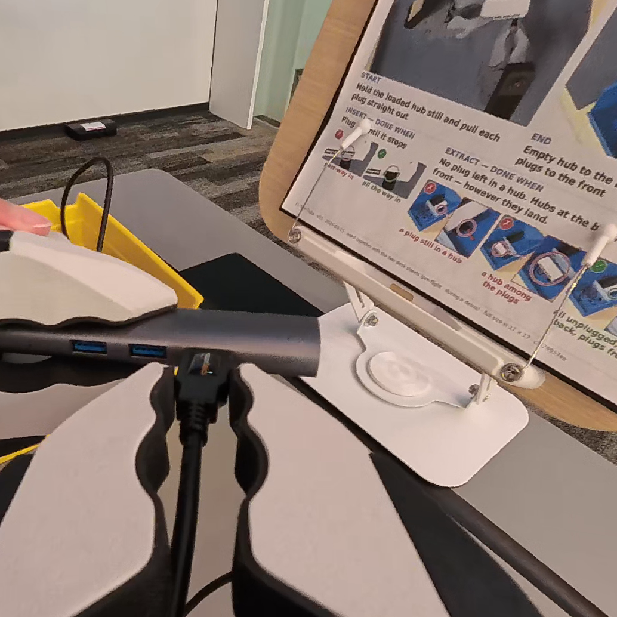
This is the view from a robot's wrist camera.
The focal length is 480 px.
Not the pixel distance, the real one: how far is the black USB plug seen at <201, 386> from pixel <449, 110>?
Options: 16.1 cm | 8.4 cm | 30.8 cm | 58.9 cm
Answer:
30.8 cm
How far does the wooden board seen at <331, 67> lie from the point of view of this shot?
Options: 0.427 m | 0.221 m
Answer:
0.427 m
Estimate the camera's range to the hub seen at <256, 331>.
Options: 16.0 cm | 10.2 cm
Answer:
16.0 cm
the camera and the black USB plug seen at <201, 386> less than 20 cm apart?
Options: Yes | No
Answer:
Yes
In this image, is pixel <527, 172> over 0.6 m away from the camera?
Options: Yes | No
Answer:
No
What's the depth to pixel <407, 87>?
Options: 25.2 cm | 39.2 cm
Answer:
39.2 cm
